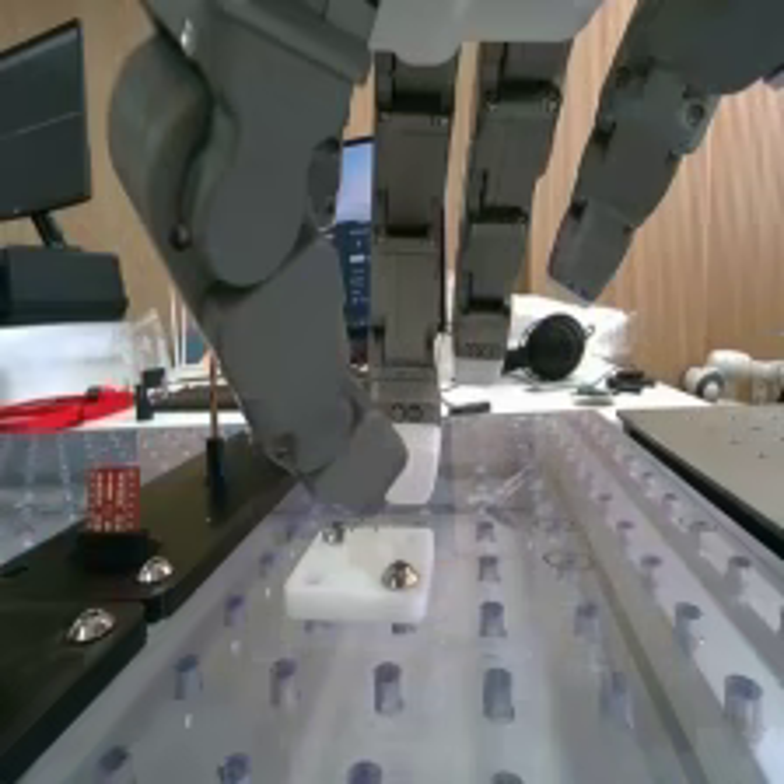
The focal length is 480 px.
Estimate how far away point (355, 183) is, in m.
1.013
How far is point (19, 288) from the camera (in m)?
1.075
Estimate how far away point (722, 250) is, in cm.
231.3
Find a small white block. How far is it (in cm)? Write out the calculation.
Pixel: (337, 582)
Edge pixels: (292, 575), (432, 575)
Size in the image = 432 - 292 = 140 px
Physical size ≈ 4.0 cm
Depth = focal length · physical size / size in the image = 480 · 4.0 / 140 = 13.7 cm
